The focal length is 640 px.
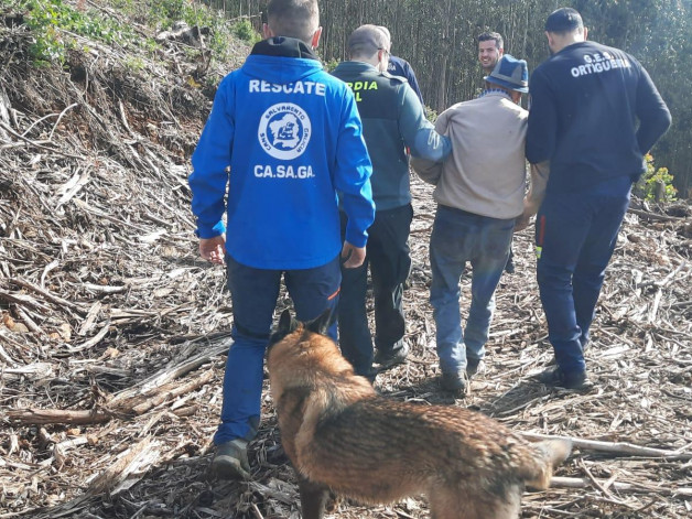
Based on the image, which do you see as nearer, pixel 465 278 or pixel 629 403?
pixel 629 403

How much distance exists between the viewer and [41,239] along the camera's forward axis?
606 cm

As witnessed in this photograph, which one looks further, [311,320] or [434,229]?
[434,229]

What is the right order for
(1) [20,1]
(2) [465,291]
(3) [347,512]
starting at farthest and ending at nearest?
1. (1) [20,1]
2. (2) [465,291]
3. (3) [347,512]

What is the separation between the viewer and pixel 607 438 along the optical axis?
3.59 meters

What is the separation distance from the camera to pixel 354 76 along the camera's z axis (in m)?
3.98

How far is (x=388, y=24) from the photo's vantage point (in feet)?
96.0

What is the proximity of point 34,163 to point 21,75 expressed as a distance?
1.33m

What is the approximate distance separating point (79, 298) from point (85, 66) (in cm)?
386

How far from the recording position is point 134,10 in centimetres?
1184

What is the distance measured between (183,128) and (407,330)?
17.5 ft

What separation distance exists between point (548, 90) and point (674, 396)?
7.36 ft

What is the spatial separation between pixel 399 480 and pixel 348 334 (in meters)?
1.81

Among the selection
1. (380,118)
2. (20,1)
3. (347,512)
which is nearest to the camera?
(347,512)

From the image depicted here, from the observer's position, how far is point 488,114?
4104 millimetres

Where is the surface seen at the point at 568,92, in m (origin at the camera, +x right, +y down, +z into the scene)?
(1.43, -1.08, 3.99)

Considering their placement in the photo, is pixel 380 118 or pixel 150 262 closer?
pixel 380 118

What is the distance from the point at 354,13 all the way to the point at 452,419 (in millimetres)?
28522

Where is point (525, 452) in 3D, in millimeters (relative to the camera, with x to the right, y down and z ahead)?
(659, 710, 2290)

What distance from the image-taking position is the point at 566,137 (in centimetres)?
403

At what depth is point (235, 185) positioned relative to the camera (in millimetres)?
3237

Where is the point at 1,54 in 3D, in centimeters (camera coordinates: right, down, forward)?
(-366, -220, 731)

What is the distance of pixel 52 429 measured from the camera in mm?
3971
